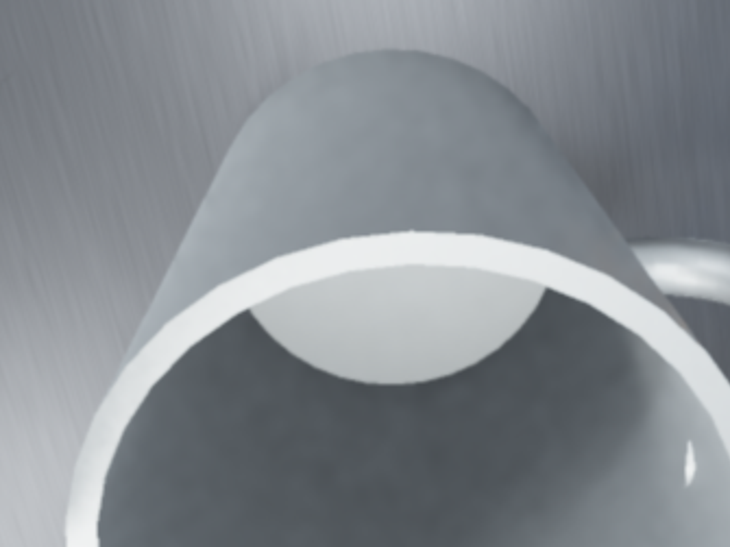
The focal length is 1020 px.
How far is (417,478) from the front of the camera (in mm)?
180

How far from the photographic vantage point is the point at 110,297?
0.689 ft

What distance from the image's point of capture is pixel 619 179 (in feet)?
0.659

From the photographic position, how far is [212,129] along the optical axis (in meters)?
0.197

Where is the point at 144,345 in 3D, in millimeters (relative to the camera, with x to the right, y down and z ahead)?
(-21, 7, 98)

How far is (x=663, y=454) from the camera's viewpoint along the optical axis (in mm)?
132

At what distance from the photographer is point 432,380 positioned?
21.2 centimetres

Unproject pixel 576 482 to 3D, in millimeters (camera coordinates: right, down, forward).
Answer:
(31, 31, 155)

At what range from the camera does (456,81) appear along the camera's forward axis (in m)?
0.168

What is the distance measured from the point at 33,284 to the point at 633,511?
0.129m

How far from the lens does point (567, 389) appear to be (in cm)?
17.4

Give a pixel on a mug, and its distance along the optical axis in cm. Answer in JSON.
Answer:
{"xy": [452, 439], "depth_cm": 18.9}
